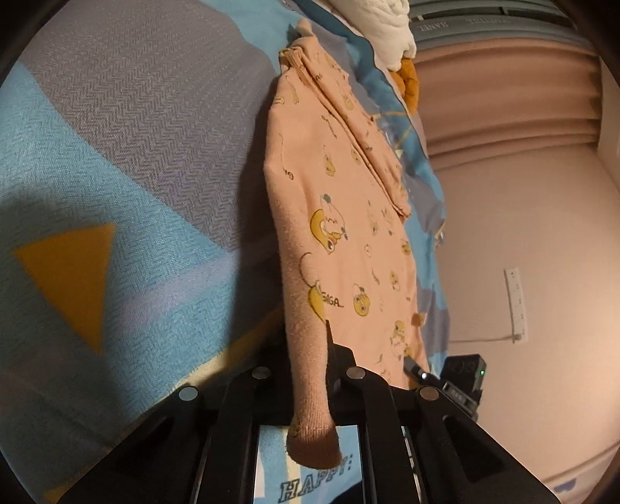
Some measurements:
[request] the depth at pixel (323, 245)?
[reply] 148 mm
[request] Which of these is closer to the viewer: the bedsheet near (116, 155) or the small peach garment near (341, 217)?
[reply] the bedsheet
[request] Which is further into the scene, pixel (237, 267) or pixel (401, 213)?
[reply] pixel (401, 213)
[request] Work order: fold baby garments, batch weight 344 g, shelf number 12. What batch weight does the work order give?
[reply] 344 g
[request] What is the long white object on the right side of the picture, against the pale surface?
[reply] A power strip or socket panel
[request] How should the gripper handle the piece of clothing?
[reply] Pinch the soft fabric firmly and lift it slowly so it doesn't slip or drag the bedding along.
[request] distance from the small peach garment near (341, 217) to the bedsheet near (116, 155)?
[reply] 158 mm
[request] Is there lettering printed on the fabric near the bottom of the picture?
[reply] Yes, the word "HAPPY" is printed there.
